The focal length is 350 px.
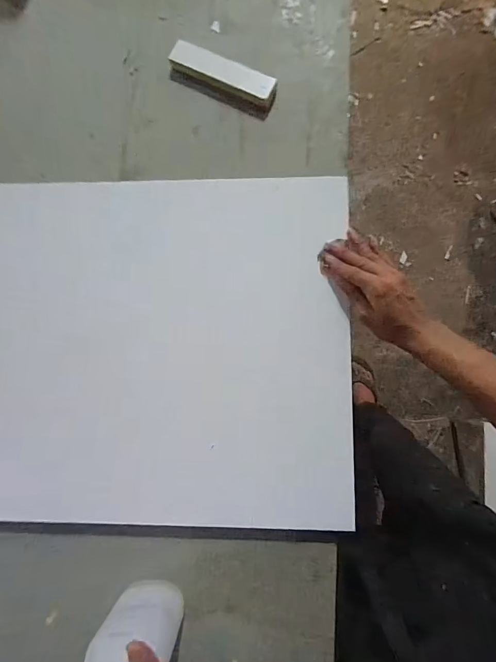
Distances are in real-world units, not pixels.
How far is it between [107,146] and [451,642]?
73.3 cm

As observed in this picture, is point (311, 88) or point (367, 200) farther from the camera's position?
point (367, 200)

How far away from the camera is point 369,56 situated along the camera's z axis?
4.854ft

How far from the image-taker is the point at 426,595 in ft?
1.368

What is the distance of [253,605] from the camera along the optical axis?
480 mm

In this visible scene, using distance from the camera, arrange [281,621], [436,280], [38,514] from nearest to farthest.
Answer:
[281,621], [38,514], [436,280]

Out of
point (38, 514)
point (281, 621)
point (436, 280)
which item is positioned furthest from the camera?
point (436, 280)

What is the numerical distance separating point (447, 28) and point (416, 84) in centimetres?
24.2

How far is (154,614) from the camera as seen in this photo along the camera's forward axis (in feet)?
1.359

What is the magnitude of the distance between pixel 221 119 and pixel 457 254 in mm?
1180

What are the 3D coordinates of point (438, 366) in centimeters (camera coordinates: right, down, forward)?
(22.2, 4.1, 41.1)

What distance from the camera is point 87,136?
529 millimetres

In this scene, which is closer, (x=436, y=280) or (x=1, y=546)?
(x=1, y=546)

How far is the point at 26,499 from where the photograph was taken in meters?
0.506

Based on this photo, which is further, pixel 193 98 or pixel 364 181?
pixel 364 181

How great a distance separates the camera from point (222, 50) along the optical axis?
0.551 m

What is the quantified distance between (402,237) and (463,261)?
0.788ft

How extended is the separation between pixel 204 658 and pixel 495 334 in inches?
53.61

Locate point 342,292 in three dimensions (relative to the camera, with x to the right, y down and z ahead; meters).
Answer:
(0.128, -0.052, 0.475)

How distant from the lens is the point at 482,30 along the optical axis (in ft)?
4.685

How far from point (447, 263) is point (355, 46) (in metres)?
1.005

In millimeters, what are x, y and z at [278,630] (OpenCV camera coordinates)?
(39, 389, 457)

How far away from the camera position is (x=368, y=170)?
1.358m
